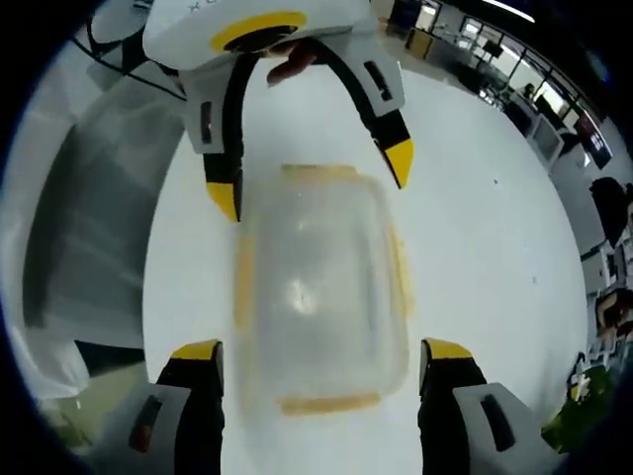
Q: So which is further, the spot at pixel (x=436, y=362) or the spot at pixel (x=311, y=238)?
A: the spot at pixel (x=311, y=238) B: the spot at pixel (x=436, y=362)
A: A
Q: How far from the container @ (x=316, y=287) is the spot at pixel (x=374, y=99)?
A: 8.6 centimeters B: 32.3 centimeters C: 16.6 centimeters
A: C
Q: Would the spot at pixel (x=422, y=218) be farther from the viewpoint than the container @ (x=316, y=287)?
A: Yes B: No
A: A
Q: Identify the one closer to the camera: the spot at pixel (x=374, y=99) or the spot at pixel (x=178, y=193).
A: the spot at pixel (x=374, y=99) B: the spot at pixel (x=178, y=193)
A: A
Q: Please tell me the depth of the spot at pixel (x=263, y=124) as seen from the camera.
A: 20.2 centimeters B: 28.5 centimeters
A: B
